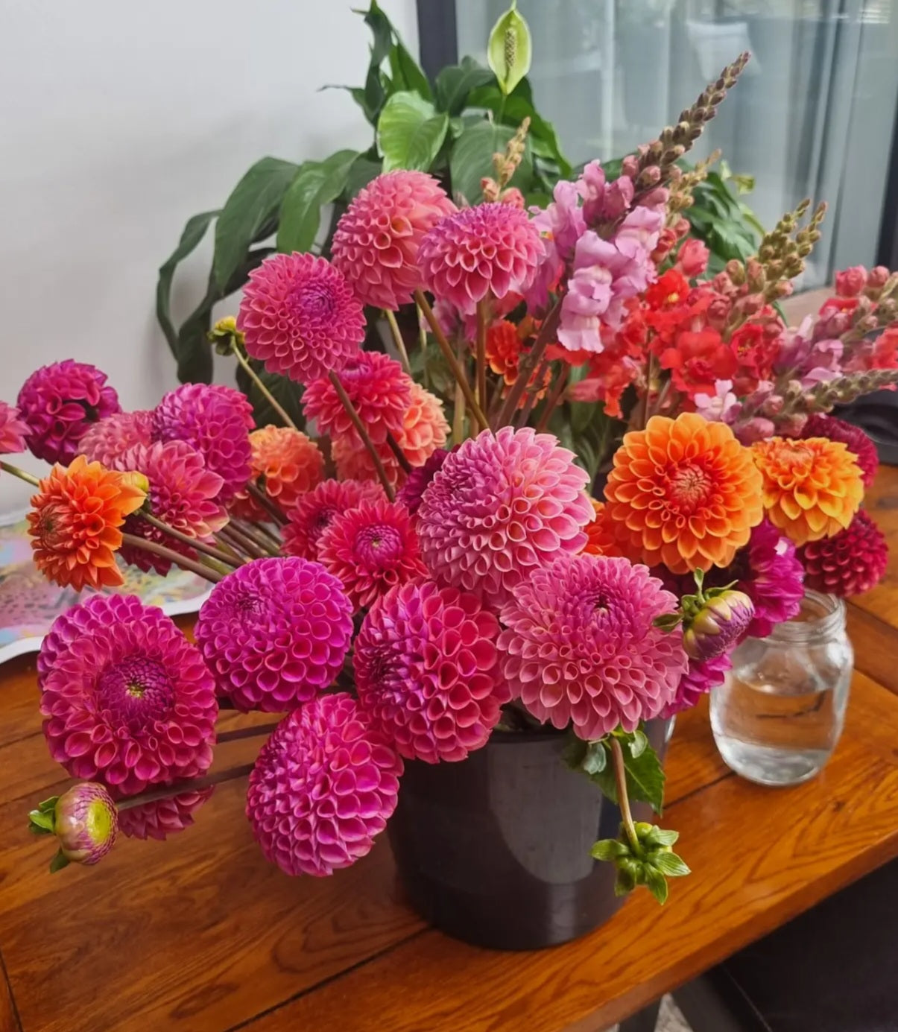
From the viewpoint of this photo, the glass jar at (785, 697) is 43.0 inches away.
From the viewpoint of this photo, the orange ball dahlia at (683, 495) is 30.7 inches away.
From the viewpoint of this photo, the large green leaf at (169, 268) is 65.0 inches away.
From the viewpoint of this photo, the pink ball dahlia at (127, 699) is 28.9 inches away.
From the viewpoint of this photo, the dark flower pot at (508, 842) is 34.9 inches away.
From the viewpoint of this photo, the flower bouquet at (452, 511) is 29.4 inches away.
